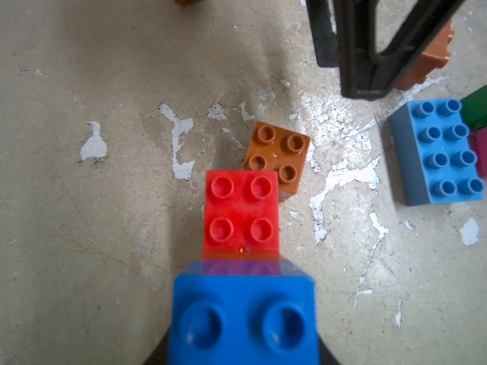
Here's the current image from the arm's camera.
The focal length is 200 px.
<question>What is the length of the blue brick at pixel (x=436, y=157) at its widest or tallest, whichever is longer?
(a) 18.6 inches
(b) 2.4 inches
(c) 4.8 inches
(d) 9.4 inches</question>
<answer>(b) 2.4 inches</answer>
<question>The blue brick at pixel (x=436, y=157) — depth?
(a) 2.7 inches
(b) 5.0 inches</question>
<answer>(b) 5.0 inches</answer>
